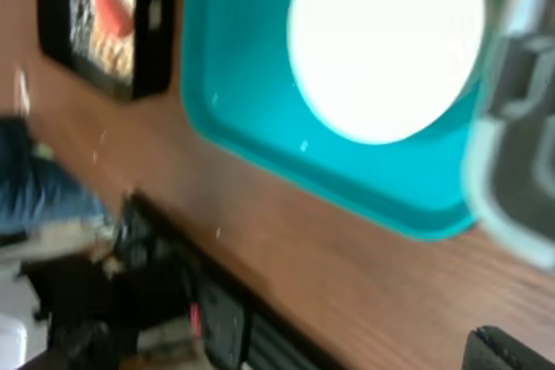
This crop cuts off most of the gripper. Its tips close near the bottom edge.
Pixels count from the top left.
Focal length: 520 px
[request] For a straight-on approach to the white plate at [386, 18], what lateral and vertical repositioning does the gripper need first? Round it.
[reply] right: 5 centimetres, up: 3 centimetres
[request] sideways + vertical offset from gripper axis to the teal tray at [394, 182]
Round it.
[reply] right: 7 centimetres, down: 8 centimetres
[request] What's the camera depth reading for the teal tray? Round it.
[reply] 33 centimetres
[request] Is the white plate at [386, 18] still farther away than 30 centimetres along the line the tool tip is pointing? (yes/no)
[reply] no
